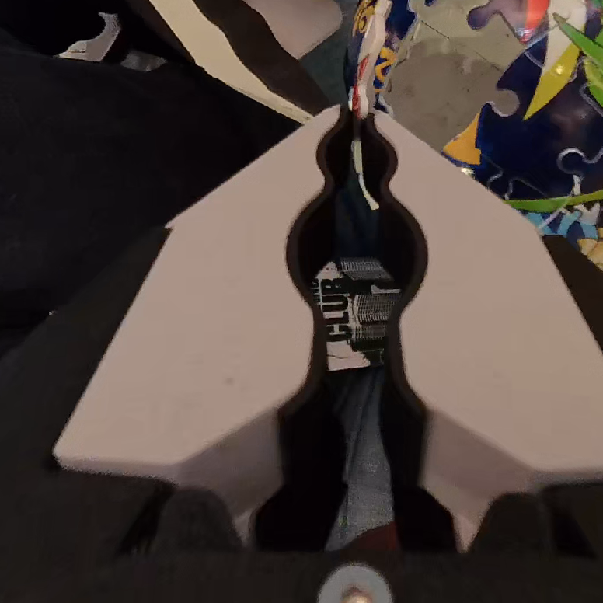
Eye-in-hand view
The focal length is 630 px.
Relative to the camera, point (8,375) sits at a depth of 79 millimeters.
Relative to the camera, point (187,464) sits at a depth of 69 millimeters.
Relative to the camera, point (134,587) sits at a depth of 58 millimeters.
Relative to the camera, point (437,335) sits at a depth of 80 millimeters.
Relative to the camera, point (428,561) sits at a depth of 57 millimeters.
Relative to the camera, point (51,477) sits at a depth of 70 millimeters.
